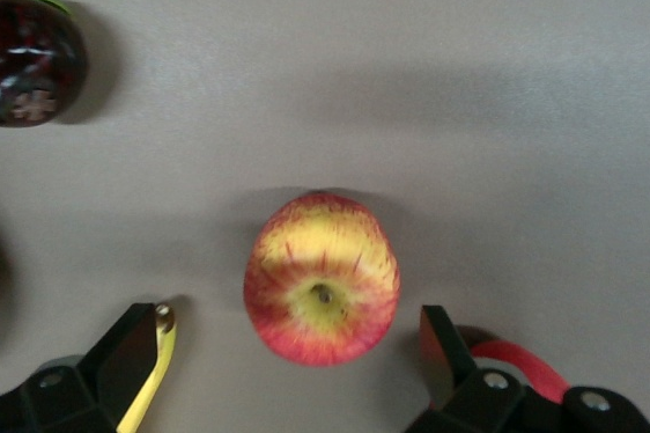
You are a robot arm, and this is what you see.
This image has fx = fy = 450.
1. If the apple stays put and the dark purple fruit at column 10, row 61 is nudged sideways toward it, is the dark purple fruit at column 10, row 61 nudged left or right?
right
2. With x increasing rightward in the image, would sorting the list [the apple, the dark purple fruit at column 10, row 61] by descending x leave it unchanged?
yes
